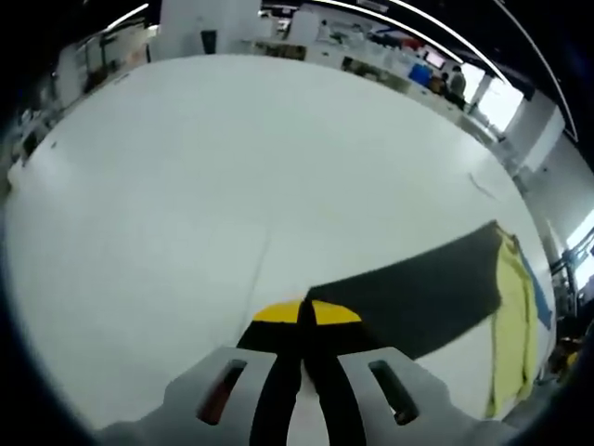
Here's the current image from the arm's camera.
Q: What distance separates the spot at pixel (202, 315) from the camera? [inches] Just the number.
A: 4.8
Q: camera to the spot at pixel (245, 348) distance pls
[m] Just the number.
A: 0.065
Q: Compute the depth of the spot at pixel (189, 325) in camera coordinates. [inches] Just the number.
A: 4.5
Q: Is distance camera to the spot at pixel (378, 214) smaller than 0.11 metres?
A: No.
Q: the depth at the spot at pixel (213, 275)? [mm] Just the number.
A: 143
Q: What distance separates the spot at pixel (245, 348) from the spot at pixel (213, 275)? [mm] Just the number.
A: 93
